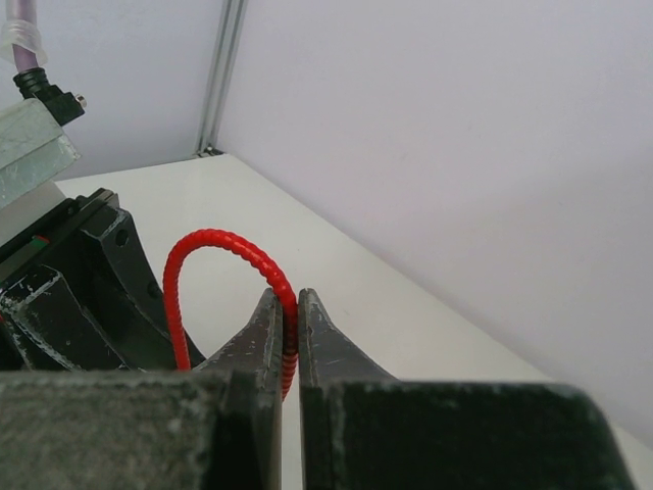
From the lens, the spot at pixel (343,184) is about 79.8 cm away.
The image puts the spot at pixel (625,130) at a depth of 55.3 cm.
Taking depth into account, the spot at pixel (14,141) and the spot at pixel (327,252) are 62.8 cm apart.
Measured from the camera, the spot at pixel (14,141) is 12.2 cm away.
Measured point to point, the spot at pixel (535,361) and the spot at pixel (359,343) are 29.6 cm apart.
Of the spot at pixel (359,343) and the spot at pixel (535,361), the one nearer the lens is the spot at pixel (359,343).
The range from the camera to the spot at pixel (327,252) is 74.2 cm.
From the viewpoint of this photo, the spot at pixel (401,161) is 72.4 cm away.
